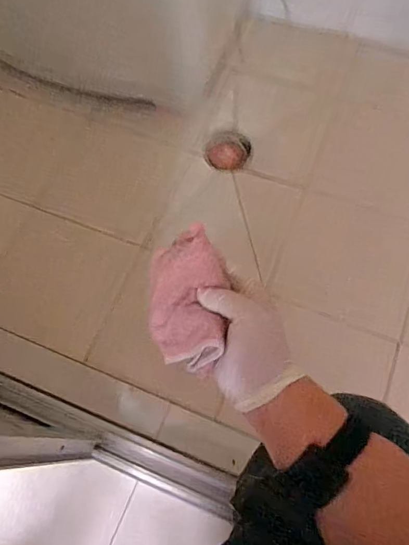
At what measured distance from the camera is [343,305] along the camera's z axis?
40.88 inches

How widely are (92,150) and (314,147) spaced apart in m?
0.568

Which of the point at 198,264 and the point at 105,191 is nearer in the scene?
the point at 198,264

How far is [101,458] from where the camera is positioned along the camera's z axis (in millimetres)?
753

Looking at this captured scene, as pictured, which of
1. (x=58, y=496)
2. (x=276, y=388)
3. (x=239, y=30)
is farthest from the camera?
(x=239, y=30)

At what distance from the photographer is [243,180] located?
1.055 metres

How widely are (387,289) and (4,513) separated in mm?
928

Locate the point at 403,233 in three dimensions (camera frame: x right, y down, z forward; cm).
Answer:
(45.4, -8.7, 97.7)

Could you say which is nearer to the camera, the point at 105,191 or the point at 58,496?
the point at 58,496

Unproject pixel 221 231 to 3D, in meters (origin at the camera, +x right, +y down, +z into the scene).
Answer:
(0.041, -0.098, 1.013)

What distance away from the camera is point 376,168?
109.1cm

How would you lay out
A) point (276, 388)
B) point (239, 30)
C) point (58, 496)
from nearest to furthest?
point (276, 388) < point (58, 496) < point (239, 30)

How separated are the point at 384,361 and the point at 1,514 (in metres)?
0.808

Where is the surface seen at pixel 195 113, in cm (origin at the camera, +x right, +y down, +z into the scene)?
(-2.3, -40.9, 110.9)

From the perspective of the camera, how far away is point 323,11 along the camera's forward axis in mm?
1155

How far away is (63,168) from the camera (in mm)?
1015

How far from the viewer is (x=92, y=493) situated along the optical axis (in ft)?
2.530

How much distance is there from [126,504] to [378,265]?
0.759m

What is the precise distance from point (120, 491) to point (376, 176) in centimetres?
93.7

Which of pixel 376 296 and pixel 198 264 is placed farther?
pixel 376 296

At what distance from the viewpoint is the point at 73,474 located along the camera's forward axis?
2.571ft

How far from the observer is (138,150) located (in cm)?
105.3

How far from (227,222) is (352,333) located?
383 millimetres
